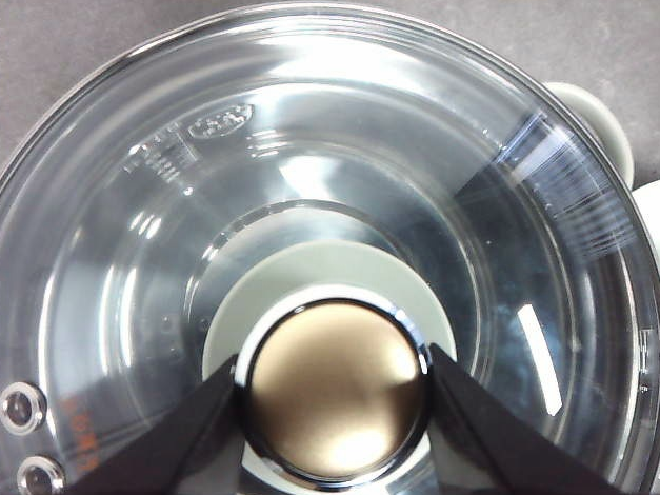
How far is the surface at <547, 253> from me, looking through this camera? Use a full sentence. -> The distance from the camera to the surface at <547, 253> is 0.200 m.
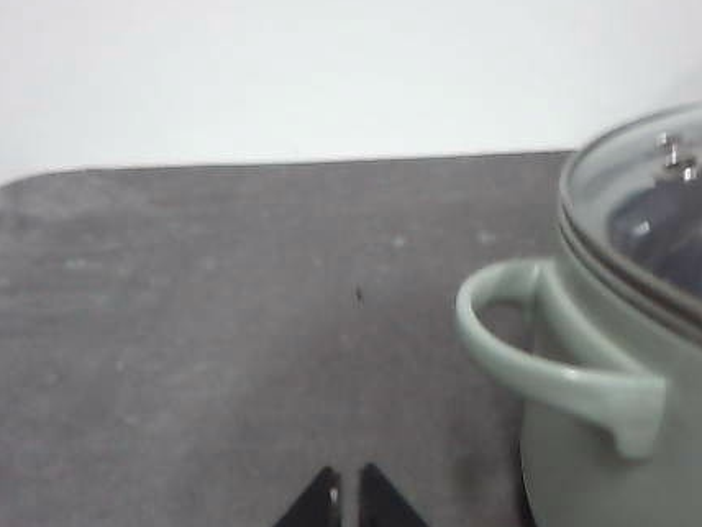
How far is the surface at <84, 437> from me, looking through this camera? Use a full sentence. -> The distance from the camera to the surface at <84, 437> is 0.373 m.
